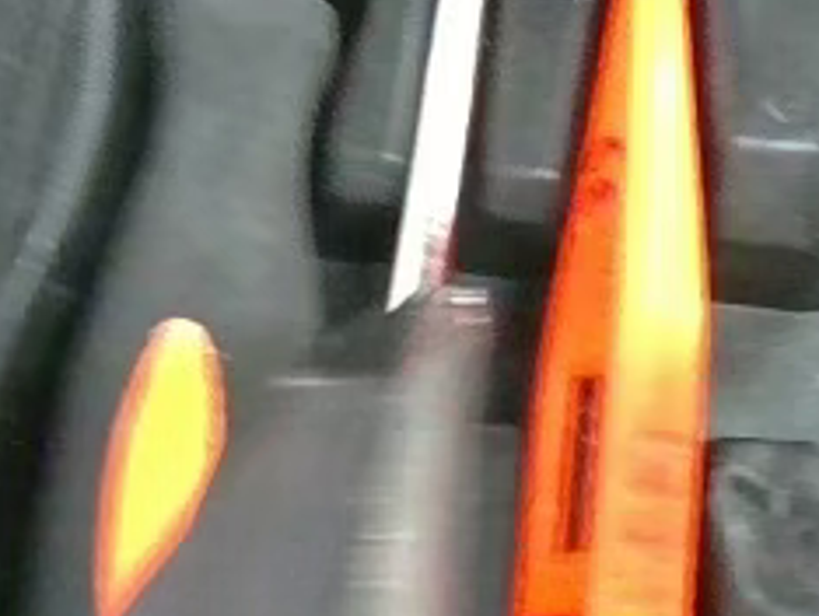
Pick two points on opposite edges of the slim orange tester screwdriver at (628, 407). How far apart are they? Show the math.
Physical span ≈ 1.7 cm
Edge pixels: (532, 401), (707, 412)
Apparent span = √((707 − 532)² + (412 − 401)²) = 175 px
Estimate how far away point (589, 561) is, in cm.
12.2
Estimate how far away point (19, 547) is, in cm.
12.3
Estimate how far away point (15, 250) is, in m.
0.126
